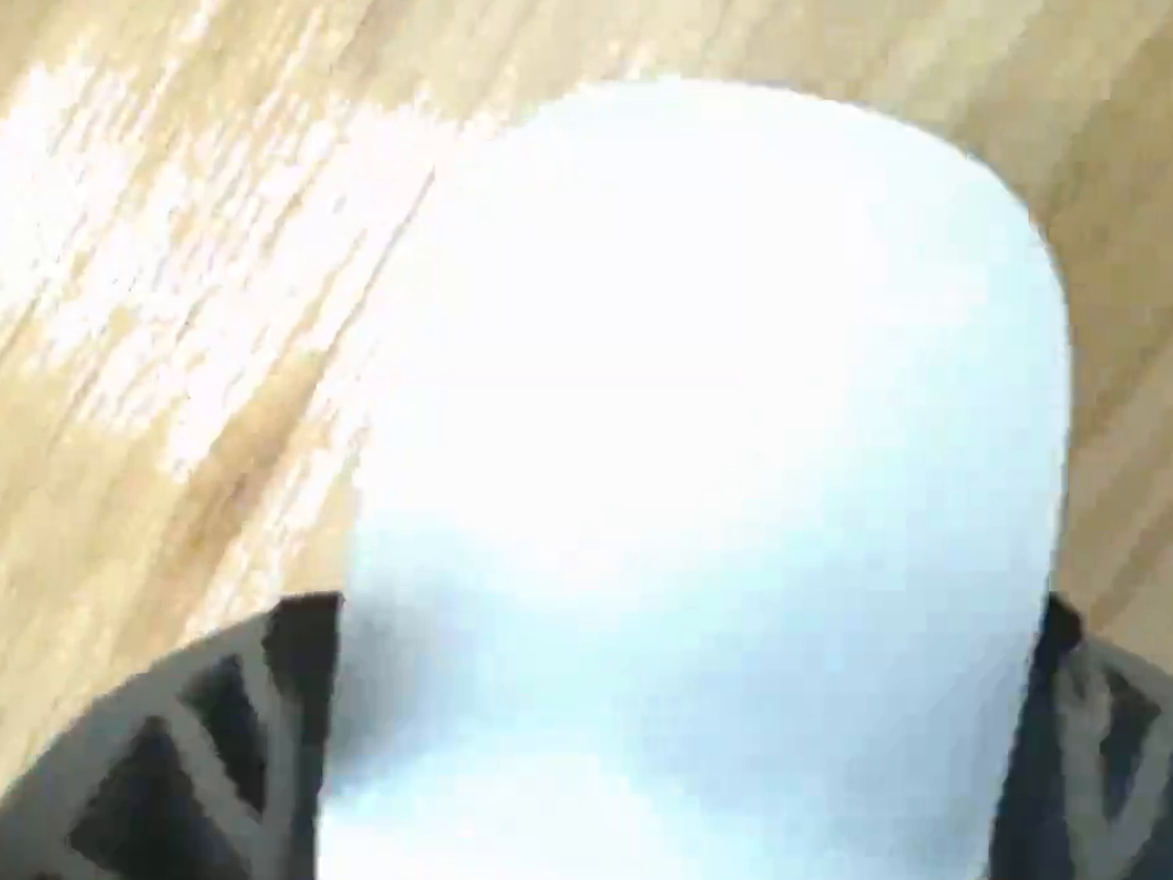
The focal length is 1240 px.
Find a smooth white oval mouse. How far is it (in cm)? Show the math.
Pixel: (720, 352)
Endpoints: (348, 590), (1026, 668)
Apparent size = sqrt((1026 - 348)**2 + (668 - 590)**2) = 682 px
Real size ~ 5.7 cm
Distance = focal length * real size / apparent size = 1240 * 5.7 / 682 = 10.4 cm
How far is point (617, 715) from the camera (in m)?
0.10
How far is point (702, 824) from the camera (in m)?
0.10
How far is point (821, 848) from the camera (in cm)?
10.2
